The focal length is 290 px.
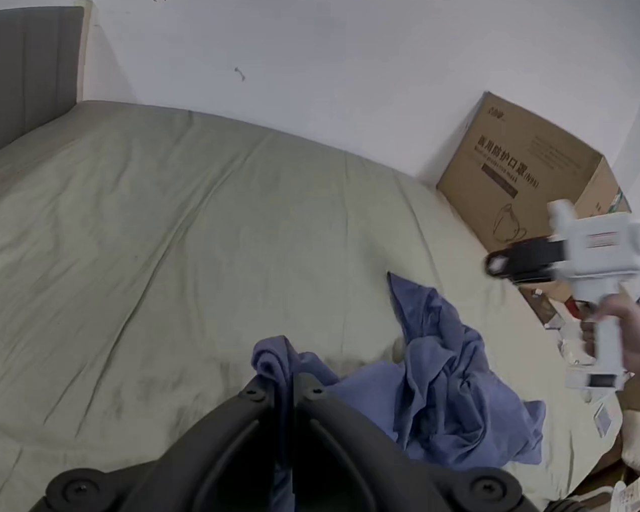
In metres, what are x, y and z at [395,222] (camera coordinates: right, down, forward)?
(0.191, -0.085, 0.707)

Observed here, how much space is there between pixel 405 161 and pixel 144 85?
3.441 ft

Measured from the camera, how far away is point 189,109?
0.851m

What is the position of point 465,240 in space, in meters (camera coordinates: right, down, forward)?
(0.461, -0.048, 0.838)

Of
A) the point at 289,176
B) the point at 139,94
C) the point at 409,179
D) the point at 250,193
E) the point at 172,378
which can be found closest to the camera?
the point at 172,378

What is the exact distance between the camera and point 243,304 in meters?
0.342

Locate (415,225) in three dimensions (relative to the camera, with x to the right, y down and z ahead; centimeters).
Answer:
(25.7, -8.1, 74.4)

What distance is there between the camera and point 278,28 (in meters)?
0.728

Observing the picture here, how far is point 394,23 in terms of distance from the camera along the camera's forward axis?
0.760 meters

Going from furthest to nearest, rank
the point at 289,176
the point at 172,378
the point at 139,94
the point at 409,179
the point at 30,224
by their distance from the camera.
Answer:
the point at 409,179 > the point at 139,94 > the point at 289,176 > the point at 30,224 > the point at 172,378

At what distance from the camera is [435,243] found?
28.09 inches

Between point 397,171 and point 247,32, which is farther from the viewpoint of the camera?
point 397,171

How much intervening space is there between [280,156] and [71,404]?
28.67 inches

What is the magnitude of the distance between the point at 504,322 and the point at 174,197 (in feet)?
2.438

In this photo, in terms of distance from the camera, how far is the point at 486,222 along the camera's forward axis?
93.2 centimetres

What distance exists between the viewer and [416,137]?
107.1 centimetres

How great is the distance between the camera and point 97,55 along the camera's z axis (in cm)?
61.4

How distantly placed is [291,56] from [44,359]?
1.009m

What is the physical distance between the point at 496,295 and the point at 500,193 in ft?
1.426

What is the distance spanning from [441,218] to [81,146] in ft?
3.403

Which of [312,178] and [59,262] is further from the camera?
[312,178]

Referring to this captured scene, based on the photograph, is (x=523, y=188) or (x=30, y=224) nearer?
(x=30, y=224)

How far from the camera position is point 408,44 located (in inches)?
32.17
